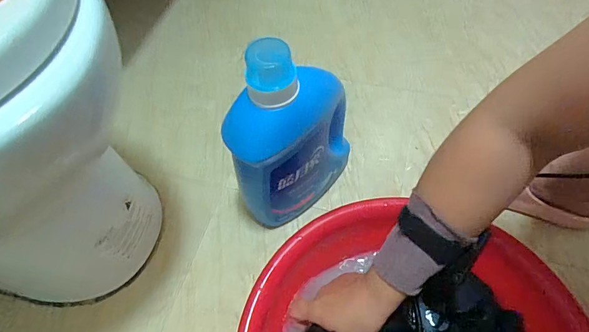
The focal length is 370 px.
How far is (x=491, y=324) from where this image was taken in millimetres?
448

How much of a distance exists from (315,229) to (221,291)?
0.627 feet

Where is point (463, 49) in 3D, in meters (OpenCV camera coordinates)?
(0.356, -0.245, 0.781)

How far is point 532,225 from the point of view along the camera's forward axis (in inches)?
22.33

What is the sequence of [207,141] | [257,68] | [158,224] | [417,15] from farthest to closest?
[417,15] > [207,141] > [158,224] > [257,68]

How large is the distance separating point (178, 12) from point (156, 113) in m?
0.33

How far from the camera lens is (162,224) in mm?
605

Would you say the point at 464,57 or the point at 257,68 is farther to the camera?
the point at 464,57

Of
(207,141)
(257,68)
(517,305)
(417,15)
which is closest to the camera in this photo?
(257,68)

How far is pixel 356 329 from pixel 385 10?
2.274 ft

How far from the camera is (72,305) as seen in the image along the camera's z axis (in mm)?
549

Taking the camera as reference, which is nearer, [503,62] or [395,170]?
[395,170]

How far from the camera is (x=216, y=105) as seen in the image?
0.74 m

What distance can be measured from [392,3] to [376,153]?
39.3 cm

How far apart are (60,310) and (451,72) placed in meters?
0.80

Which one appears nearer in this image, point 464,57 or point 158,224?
point 158,224

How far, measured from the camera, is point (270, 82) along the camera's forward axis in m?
0.40

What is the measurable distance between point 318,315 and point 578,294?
38.6 cm

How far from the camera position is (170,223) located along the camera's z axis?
0.61 meters

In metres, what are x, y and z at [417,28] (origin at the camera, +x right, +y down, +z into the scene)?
(0.268, -0.301, 0.810)

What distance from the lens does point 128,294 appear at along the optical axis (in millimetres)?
553

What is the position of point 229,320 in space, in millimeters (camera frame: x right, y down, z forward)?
(-93, 221, 529)

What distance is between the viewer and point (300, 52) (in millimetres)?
788
